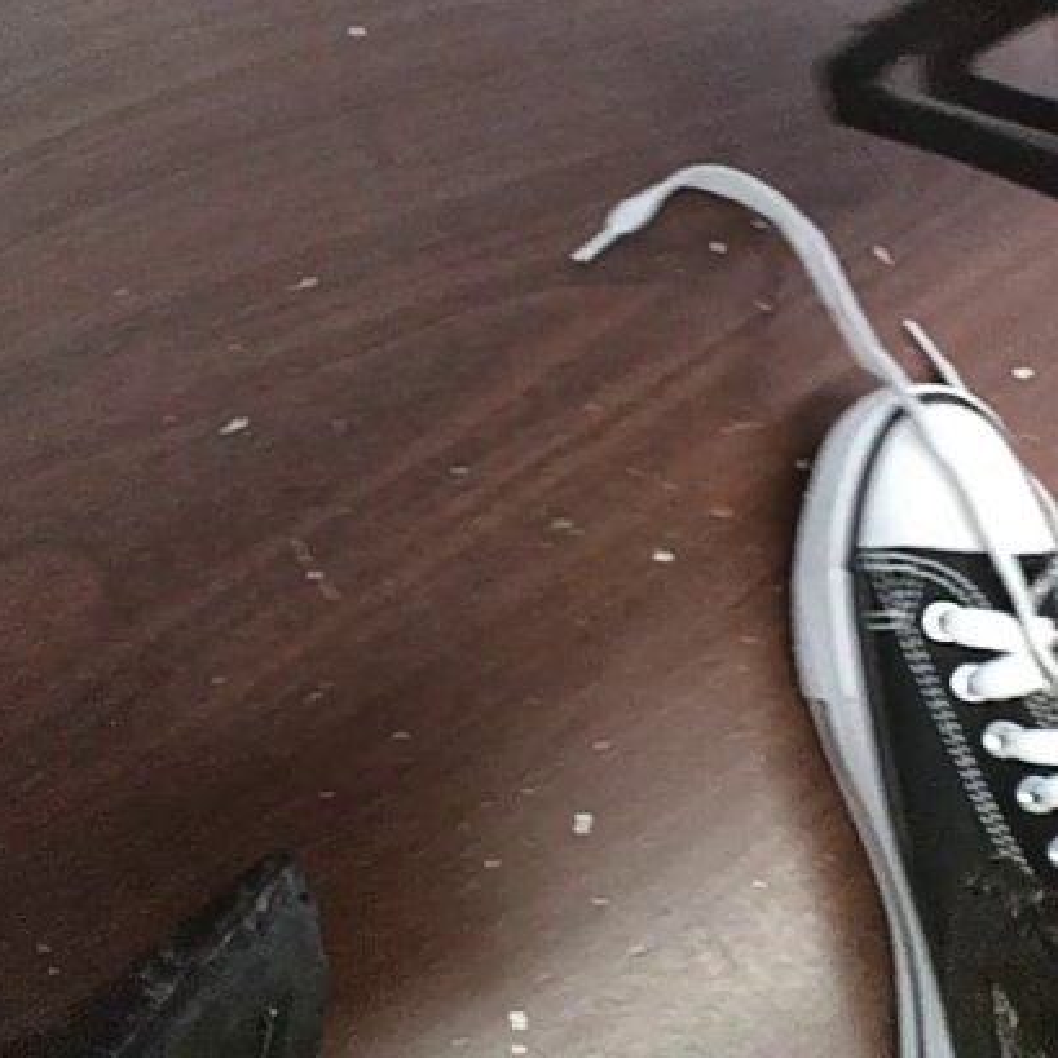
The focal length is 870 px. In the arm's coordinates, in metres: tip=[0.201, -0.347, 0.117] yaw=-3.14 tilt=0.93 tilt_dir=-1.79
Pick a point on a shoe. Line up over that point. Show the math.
Shoe: at (948, 604)
Spot straight below the gripper: (504, 892)
Gap right in the picture ≈ 0.098 m
Gap up in the picture ≈ 0.067 m
Picture right, in the arm's axes = (cos(yaw), sin(yaw)) = (cos(-3.14), sin(-3.14)) = (-1.000, -0.002)
Picture up, in the arm's axes = (-sin(yaw), cos(yaw)) = (0.002, -1.000)
Move = gap right × picture right + gap up × picture up = 0.098 × (-1.000, -0.002) + 0.067 × (0.002, -1.000) = (-0.098, -0.067) m
Goal = tip + move = (0.201, -0.347) + (-0.098, -0.067) = (0.103, -0.414) m
Distance to move = √((-0.098)² + (-0.067)²) = 0.119 m
Lined up before the move (within 0.02 m)? 0.119 ≥ 0.02, so no
